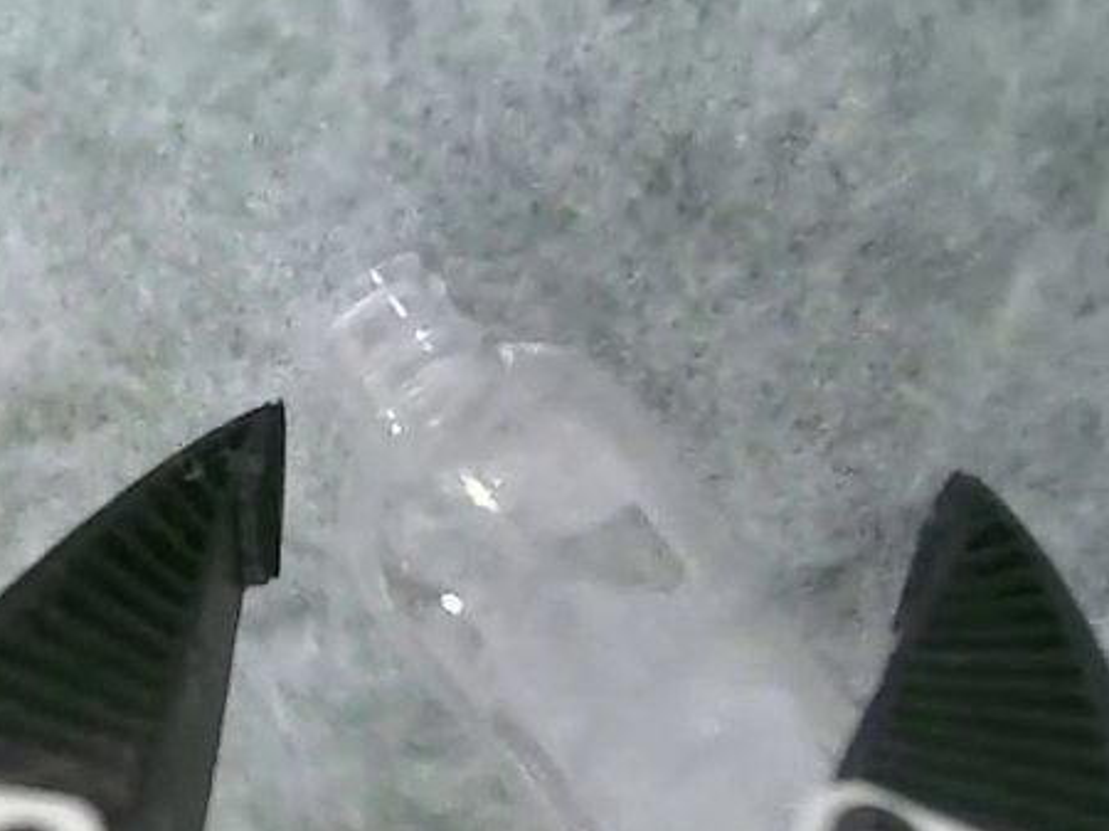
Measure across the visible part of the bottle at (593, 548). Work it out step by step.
Real size ≈ 5.0 cm
Edge pixels: (426, 676), (689, 476)
Apparent size = √((689 - 426)² + (676 - 476)²) = 330 px
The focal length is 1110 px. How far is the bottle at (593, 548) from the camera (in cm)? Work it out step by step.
Distance from the camera = focal length · real size / apparent size = 1110 · 5.0 / 330 = 16.8 cm
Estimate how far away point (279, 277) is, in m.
0.151
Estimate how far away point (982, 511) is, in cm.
10.9
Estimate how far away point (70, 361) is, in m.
0.153
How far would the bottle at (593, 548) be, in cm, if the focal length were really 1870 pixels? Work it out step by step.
Distance from the camera = focal length · real size / apparent size = 1870 · 5.0 / 330 = 28.3 cm
